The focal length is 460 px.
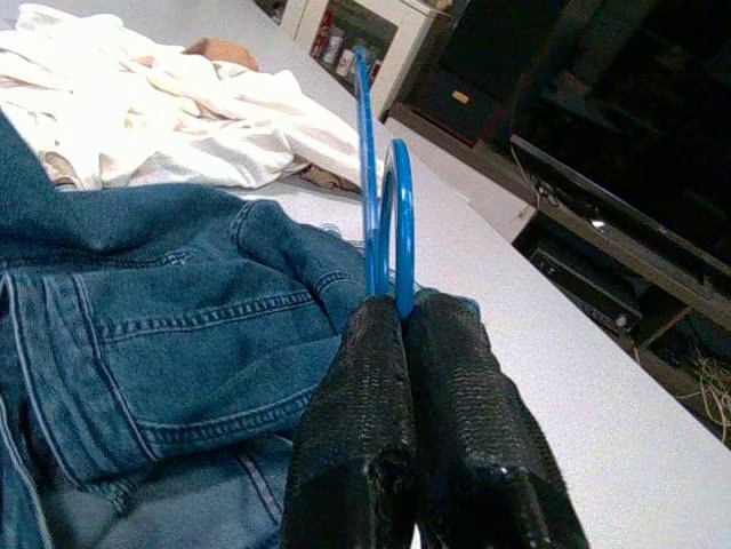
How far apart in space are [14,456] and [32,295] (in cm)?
7.1

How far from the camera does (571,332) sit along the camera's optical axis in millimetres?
579

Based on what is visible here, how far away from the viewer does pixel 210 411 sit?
218mm

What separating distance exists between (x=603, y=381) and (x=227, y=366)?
1.468 feet

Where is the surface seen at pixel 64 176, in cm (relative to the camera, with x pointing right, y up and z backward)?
(-22.4, 6.9, -33.7)

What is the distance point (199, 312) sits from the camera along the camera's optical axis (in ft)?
0.81

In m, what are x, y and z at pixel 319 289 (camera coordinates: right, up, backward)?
(-0.031, -0.013, -0.301)

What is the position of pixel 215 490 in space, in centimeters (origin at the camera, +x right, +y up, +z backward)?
(-7.4, -10.7, -22.2)

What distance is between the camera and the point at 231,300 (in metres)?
0.26

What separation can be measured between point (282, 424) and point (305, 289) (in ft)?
0.32

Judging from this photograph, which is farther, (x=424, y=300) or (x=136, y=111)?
(x=136, y=111)

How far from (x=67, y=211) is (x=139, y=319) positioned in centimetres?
9.9

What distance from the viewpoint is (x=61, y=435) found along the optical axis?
18.8 centimetres

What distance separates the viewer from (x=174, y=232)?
0.33 m

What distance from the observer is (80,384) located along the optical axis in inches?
7.85

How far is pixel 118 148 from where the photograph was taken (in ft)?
1.23

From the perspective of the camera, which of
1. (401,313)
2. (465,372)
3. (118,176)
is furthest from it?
(118,176)

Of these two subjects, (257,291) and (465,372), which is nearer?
(465,372)

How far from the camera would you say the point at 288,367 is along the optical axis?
0.25 metres

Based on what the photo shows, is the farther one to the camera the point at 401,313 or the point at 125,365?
the point at 125,365

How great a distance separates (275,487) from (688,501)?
40.1 cm

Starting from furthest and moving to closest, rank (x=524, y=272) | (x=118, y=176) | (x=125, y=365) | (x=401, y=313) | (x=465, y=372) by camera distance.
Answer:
(x=524, y=272)
(x=118, y=176)
(x=125, y=365)
(x=401, y=313)
(x=465, y=372)

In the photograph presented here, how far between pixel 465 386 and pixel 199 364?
199 millimetres
